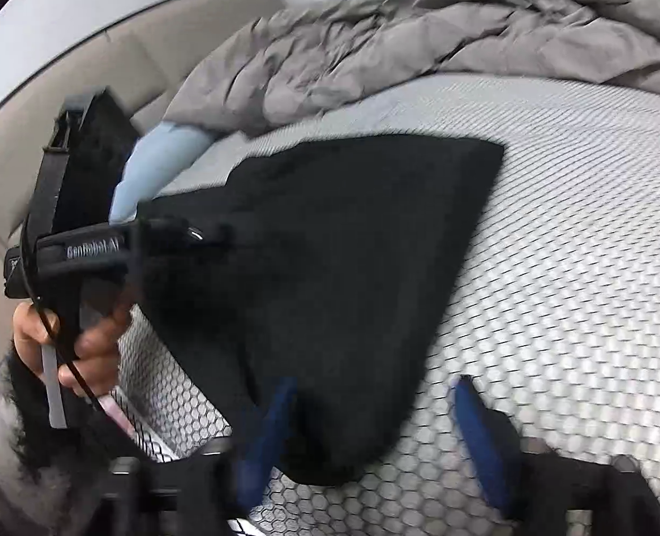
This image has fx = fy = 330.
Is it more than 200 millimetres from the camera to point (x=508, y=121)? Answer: yes
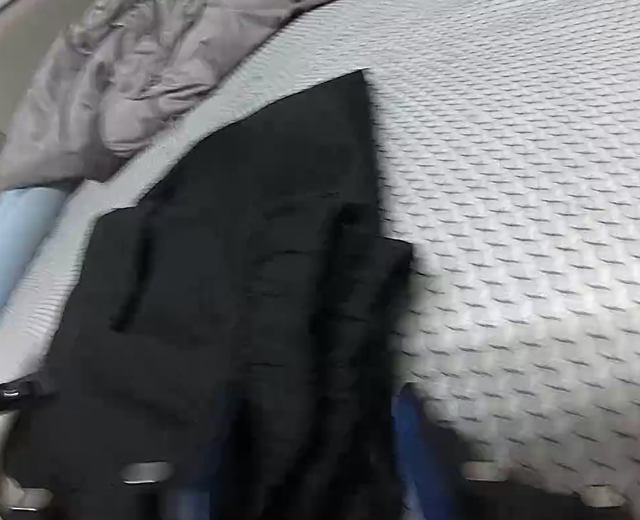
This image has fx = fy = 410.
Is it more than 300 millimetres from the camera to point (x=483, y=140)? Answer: no
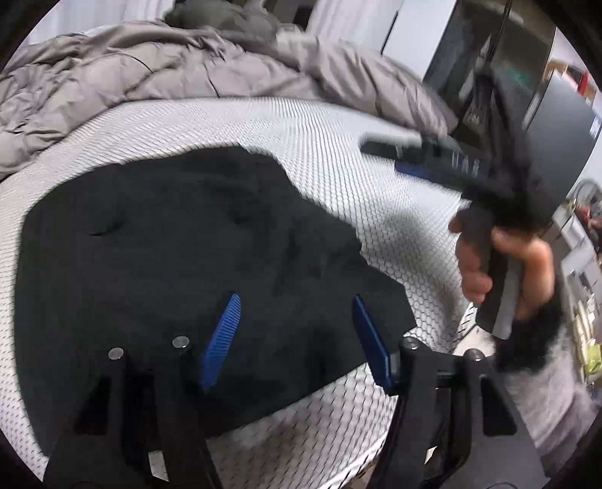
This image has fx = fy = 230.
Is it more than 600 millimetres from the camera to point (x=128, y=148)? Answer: no
